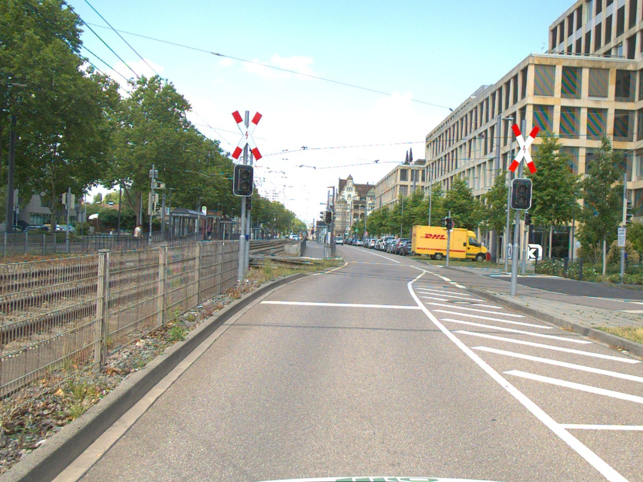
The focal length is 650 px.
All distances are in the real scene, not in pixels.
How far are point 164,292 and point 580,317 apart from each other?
24.5ft

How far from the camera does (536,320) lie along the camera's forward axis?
1223 cm

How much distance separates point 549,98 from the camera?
6215 cm

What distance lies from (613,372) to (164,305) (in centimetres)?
575

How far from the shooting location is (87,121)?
40.2m

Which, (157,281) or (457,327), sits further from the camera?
(457,327)

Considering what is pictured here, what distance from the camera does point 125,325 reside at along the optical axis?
706 centimetres

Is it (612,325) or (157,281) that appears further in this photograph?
(612,325)

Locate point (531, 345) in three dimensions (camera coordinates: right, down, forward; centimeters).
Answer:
(302, 143, 919)

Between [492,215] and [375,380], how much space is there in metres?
43.4

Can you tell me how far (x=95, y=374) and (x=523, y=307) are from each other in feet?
35.7

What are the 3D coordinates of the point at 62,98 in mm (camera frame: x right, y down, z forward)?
(-14736, -7717, 37628)

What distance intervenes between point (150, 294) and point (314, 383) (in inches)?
102

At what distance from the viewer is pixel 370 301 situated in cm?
1505

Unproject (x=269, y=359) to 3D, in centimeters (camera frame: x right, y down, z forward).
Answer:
(-62, 135, 782)

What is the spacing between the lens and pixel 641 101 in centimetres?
6095

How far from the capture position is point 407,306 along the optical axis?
14.0 m

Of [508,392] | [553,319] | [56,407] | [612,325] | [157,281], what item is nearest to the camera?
[56,407]

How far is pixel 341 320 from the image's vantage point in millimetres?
11515

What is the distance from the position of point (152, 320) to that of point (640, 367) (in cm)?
608

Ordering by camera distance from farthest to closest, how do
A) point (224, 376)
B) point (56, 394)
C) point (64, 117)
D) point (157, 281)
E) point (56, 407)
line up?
point (64, 117) > point (157, 281) > point (224, 376) > point (56, 394) > point (56, 407)

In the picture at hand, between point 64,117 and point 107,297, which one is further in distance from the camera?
point 64,117

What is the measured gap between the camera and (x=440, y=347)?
29.1ft
